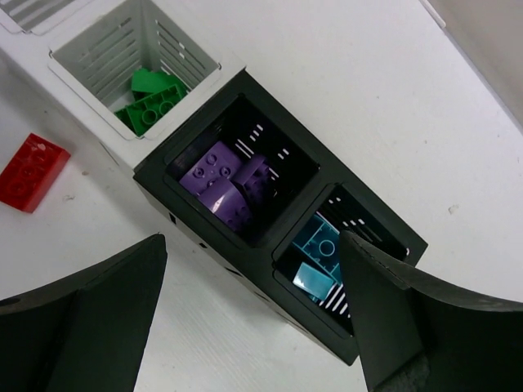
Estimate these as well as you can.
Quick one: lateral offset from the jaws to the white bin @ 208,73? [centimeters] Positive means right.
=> -3.4
